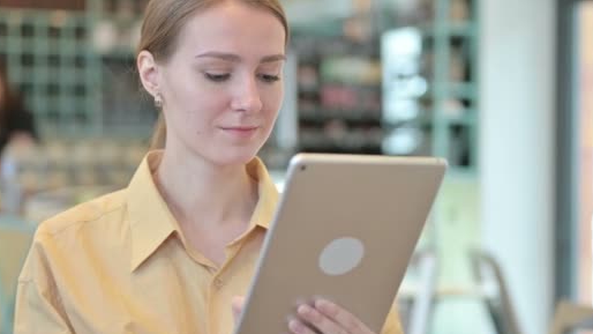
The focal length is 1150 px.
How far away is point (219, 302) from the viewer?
166cm

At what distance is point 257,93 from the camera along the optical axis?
158 centimetres

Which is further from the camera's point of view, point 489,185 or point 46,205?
point 489,185

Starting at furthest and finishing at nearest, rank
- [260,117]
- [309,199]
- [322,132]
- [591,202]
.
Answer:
[322,132]
[591,202]
[260,117]
[309,199]

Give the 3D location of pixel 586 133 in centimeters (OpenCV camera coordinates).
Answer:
(154, -18, 615)

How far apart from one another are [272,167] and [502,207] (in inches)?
73.8

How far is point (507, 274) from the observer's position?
6.28 m

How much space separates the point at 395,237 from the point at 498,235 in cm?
508

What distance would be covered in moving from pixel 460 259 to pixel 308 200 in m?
5.70

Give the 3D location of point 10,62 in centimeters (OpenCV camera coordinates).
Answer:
(-234, -85, 939)

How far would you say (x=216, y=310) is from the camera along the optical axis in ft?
5.43

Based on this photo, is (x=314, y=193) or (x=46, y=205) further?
(x=46, y=205)

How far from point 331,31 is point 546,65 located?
2.54m

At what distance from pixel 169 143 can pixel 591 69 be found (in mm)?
4752

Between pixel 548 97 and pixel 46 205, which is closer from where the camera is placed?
pixel 46 205

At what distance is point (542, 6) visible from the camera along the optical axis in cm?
633

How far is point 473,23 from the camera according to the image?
708 cm

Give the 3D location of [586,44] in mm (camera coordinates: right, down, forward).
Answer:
(1539, -649, 6145)

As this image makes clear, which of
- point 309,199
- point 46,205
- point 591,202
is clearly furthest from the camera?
point 591,202

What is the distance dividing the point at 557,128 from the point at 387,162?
5.10 m

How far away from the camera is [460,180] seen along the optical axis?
6868mm

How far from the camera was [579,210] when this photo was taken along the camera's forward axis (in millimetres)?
6215

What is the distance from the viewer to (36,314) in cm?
160
